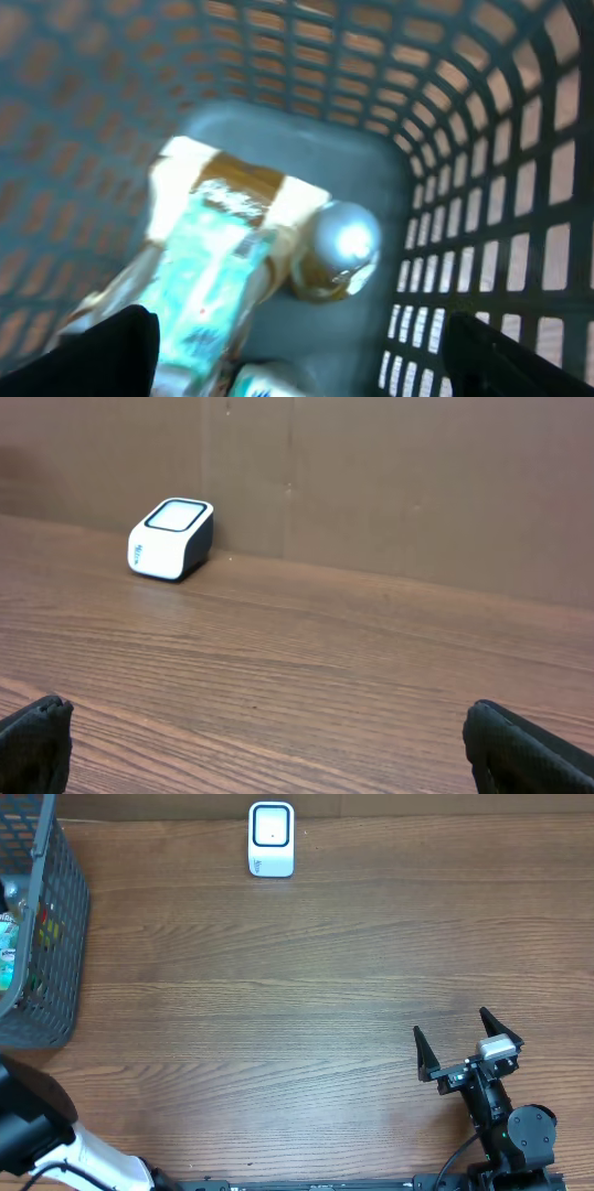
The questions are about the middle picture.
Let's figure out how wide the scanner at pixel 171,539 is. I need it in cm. 11.6cm
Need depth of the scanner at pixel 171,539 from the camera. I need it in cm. 54.0cm
